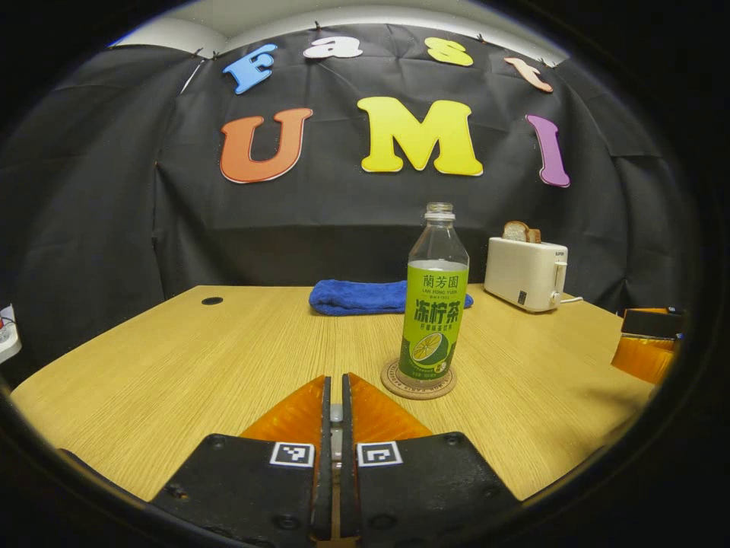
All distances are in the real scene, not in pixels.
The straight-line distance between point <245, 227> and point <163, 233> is 31 centimeters.
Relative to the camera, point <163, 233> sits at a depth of 57 centimeters.
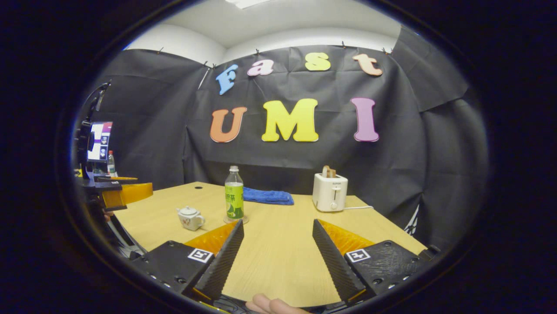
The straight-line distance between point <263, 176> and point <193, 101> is 122 centimeters.
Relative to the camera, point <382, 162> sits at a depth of 63 centimeters.
